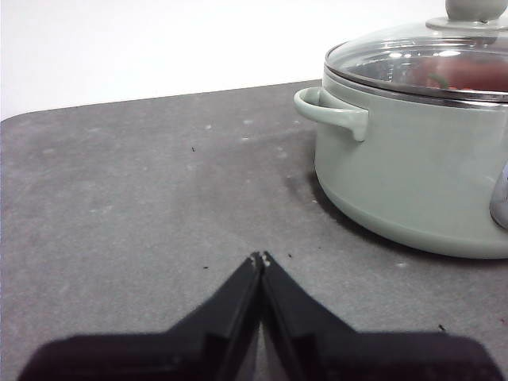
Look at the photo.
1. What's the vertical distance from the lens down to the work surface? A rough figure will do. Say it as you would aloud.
Twenty-one centimetres
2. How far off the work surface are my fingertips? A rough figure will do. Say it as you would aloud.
Twelve centimetres
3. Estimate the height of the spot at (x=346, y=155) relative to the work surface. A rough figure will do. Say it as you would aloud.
Eight centimetres
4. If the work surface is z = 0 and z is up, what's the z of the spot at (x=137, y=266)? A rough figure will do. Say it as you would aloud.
Zero centimetres
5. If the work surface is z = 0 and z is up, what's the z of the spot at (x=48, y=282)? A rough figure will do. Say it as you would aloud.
Zero centimetres
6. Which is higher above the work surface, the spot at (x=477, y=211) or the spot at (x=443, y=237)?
The spot at (x=477, y=211)
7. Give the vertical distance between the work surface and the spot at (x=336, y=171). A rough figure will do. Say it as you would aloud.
Six centimetres
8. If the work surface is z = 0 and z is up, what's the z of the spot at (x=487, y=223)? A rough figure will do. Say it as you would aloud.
Five centimetres
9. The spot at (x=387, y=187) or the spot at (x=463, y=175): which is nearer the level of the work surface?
The spot at (x=387, y=187)
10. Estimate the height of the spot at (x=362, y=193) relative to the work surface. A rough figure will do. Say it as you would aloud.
Five centimetres
